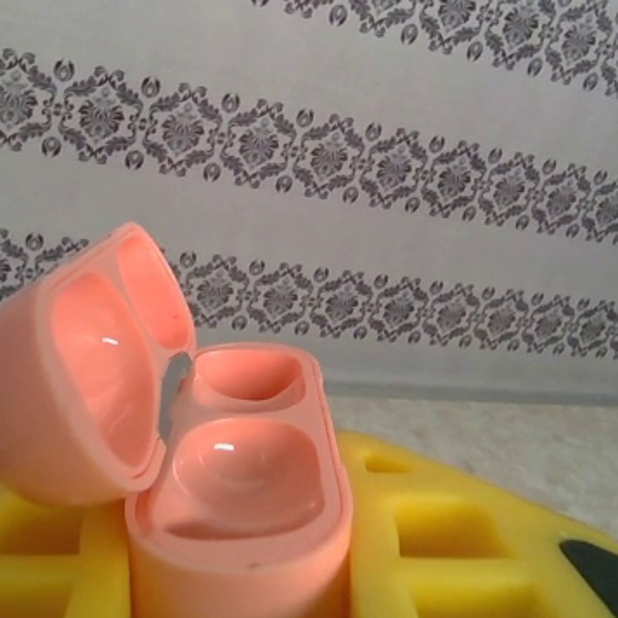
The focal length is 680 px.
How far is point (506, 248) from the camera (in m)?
0.627
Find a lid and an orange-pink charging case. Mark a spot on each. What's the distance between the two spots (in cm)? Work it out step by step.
Lid: at (63, 367), depth ≈ 5.7 cm
Orange-pink charging case: at (239, 515), depth ≈ 6.7 cm
Offset in the image plane ≈ 2.2 cm
Depth offset = 6.7 − 5.7 = 1.0 cm
Distance = √(offset in the image plane² + depth offset²) = √(2.2² + 1.0²) = 2.4 cm
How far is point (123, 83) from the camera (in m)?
0.471
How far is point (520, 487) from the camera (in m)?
0.558
